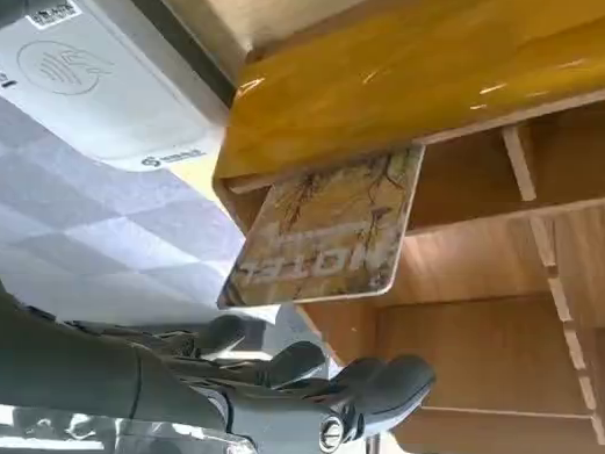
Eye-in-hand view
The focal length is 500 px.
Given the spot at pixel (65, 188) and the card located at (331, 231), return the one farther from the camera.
the spot at pixel (65, 188)

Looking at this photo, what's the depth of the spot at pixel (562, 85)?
121 millimetres

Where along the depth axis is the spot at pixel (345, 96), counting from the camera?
165 millimetres

